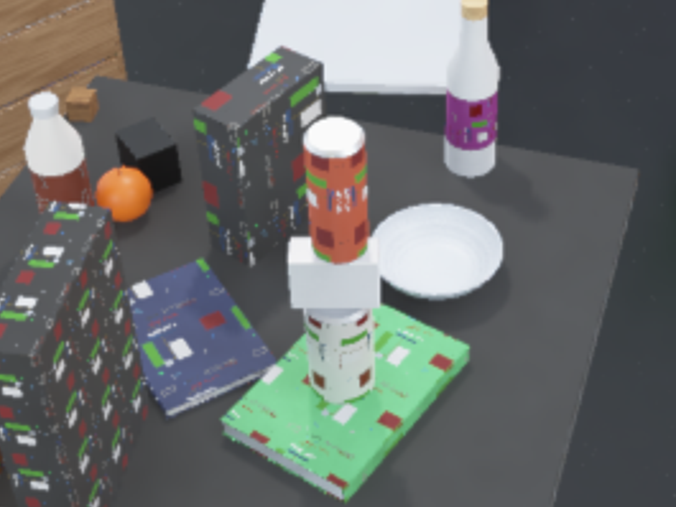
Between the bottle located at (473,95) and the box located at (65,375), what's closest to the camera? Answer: box
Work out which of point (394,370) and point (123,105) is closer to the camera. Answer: point (394,370)
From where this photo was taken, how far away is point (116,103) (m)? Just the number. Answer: 1.80
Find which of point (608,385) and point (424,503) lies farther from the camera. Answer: point (608,385)
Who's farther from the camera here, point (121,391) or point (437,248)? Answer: point (437,248)
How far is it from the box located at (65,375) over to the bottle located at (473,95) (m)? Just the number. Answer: 0.63
